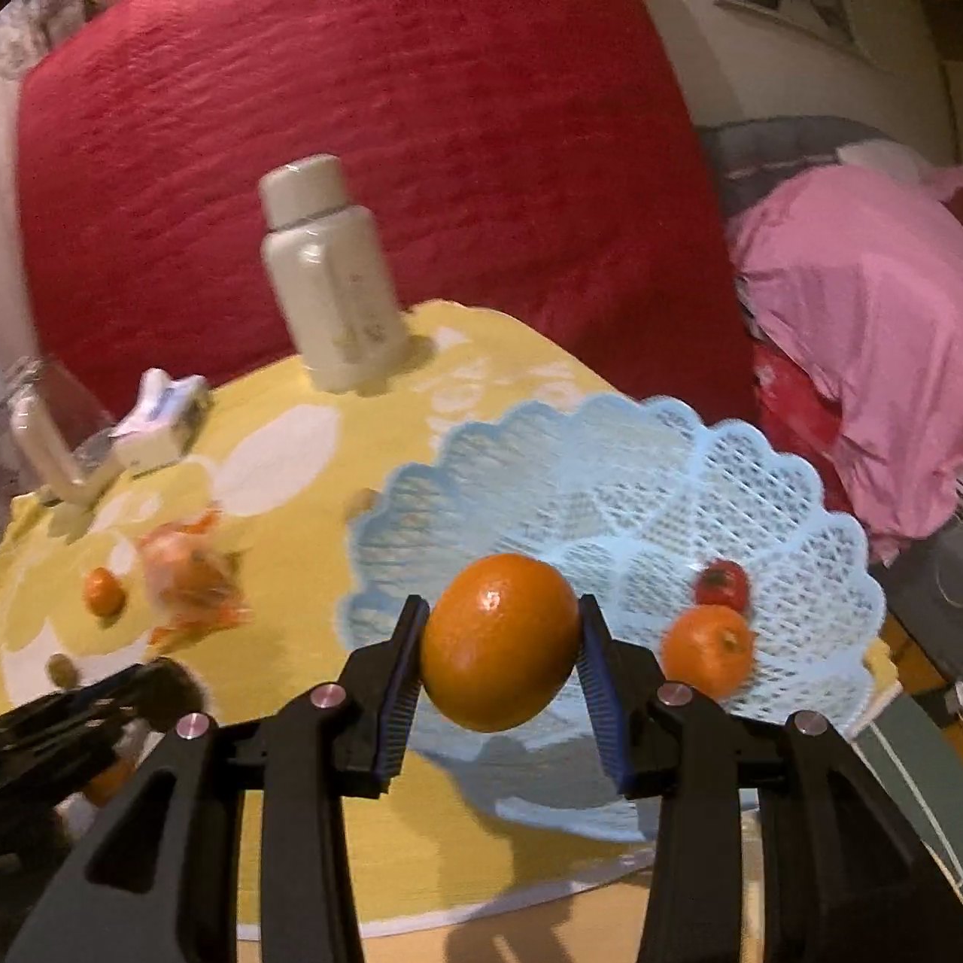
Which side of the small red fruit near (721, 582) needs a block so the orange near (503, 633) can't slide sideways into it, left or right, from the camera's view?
left
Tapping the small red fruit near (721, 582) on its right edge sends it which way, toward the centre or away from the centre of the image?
toward the centre
